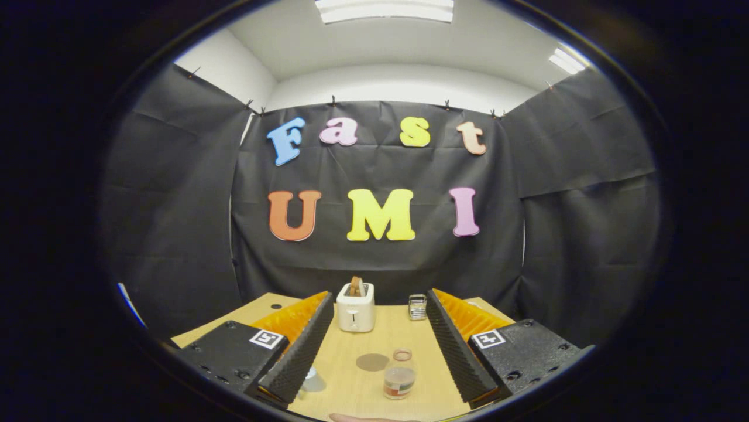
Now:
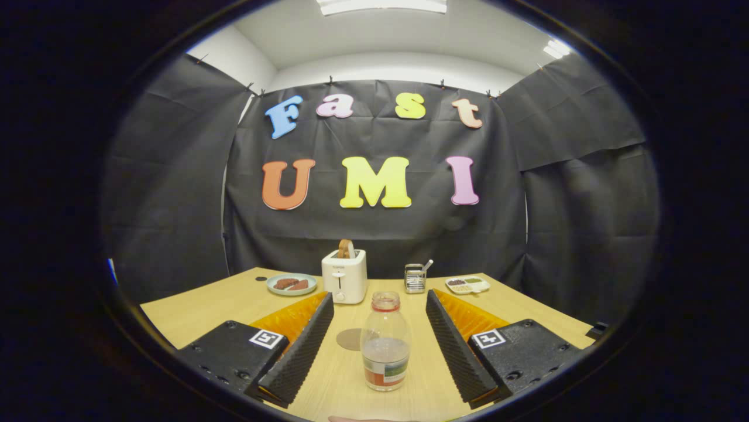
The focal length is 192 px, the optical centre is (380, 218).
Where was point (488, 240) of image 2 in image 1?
[486, 266]
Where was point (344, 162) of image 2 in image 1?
[350, 194]
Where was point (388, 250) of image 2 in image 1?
[393, 280]
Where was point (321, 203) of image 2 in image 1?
[329, 236]
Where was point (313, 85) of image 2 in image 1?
[316, 106]
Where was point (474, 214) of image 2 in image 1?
[474, 243]
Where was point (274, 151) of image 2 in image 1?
[279, 179]
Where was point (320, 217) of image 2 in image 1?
[328, 248]
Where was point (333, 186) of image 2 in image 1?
[340, 219]
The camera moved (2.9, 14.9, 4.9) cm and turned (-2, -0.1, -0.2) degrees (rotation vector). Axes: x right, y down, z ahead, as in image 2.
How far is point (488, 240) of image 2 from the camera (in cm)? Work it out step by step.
In image 1: (486, 266)
Lens distortion: too large to triangulate
Depth by eye ≈ 88.6 cm
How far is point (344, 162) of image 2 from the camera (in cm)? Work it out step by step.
In image 1: (350, 194)
Lens distortion: too large to triangulate
Depth by eye ≈ 91.9 cm
